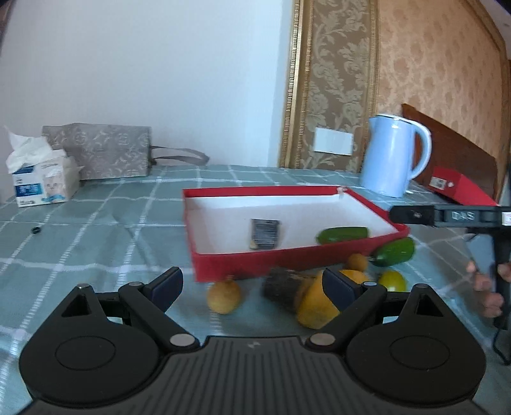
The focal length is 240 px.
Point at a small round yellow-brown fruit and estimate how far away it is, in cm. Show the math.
Pixel: (224, 294)
Opposite edges: (206, 300), (241, 294)
Apparent size = √((241 - 206)² + (300 - 294)²) = 36 px
True size ≈ 3.0 cm
Depth = focal length × true size / apparent size = 240 × 3.0 / 36 = 20.0 cm
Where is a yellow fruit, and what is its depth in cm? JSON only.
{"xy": [391, 278], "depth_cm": 20.8}
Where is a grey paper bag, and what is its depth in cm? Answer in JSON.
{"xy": [109, 152], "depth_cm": 46.2}
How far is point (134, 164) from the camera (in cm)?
49.0
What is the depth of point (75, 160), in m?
0.40
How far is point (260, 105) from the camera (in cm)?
81.4
